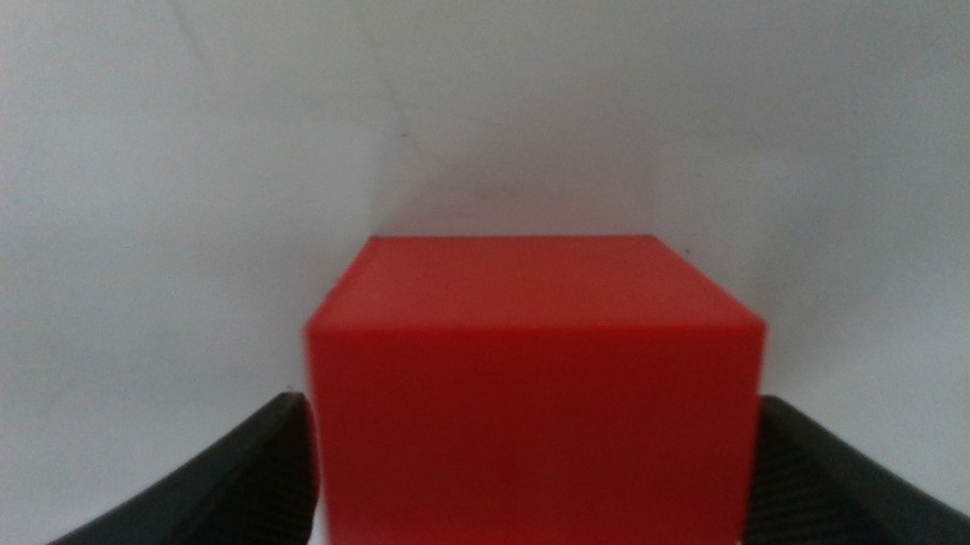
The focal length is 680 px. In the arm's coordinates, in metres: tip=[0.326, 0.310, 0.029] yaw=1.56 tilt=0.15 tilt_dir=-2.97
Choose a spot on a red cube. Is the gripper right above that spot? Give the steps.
Red cube: pixel (537, 362)
Spot straight below the gripper: (523, 453)
Offset right in the picture ≈ 0.001 m
Offset up in the picture ≈ 0.027 m
Picture right, in the arm's axes = (cos(yaw), sin(yaw)) = (cos(1.56), sin(1.56)) = (0.011, 1.000)
Picture up, in the arm's axes = (-sin(yaw), cos(yaw)) = (-1.000, 0.011)
Move = offset right × picture right + offset up × picture up = 0.001 × (0.011, 1.000) + 0.027 × (-1.000, 0.011) = (-0.027, 0.001) m
New position = tip + move = (0.326, 0.310) + (-0.027, 0.001) = (0.299, 0.311) m
Distance to move = √((-0.027)² + 0.001²) = 0.027 m
Lined up (within 0.02 m)? 0.027 ≥ 0.02, so no
